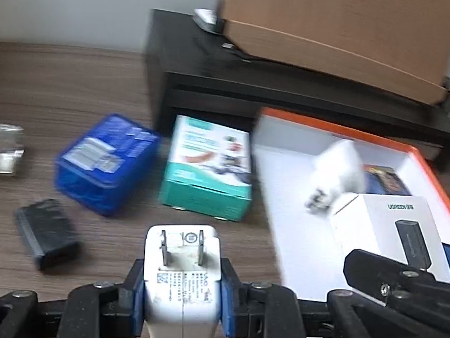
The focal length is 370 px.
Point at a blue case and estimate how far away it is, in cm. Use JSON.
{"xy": [103, 166], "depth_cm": 28.7}
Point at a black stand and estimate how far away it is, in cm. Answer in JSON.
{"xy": [199, 77], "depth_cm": 34.3}
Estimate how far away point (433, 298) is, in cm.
9.6
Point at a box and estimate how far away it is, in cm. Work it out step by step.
Pixel: (207, 175)
Opposite edges: (168, 158), (250, 179)
Apparent size = √((250 - 168)² + (179 - 158)²) = 85 px
True size ≈ 7.4 cm
Distance from the camera = focal length × true size / apparent size = 370 × 7.4 / 85 = 32.2 cm
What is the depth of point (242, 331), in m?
0.102
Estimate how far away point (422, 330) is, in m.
0.069
